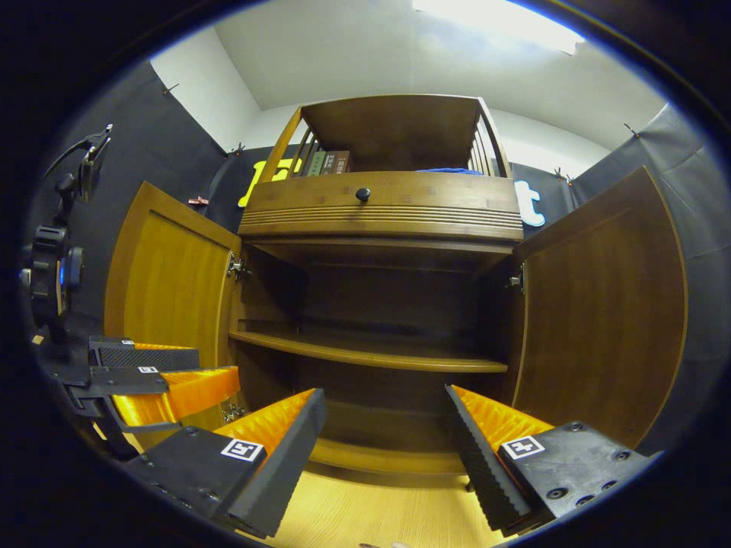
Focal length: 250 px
Q: State how much farther from the camera the spot at pixel (x=486, y=139) is than the small round knob located at (x=363, y=195). Give it in centimeters. Number only.
A: 11.9
Q: What depth would a depth sensor at the camera report for the spot at pixel (x=285, y=345)? Give it in centimeters. Number only.
A: 35.6
Q: Estimate how far the spot at pixel (x=247, y=132) lies from the small round knob located at (x=363, y=195) in the physical scene. Give it in centimeters. Number only.
A: 120.3
Q: The spot at pixel (x=554, y=363) vs the spot at pixel (x=247, y=132), which is nearer the lens?
A: spot at pixel (x=554, y=363)
Q: Depth check: is the spot at pixel (x=301, y=340) in front of the spot at pixel (x=433, y=287) from the camera's point of view? (Y/N)
A: Y
Q: Say the depth of the spot at pixel (x=394, y=106). Give it in centimeters. Number only.
A: 49.7
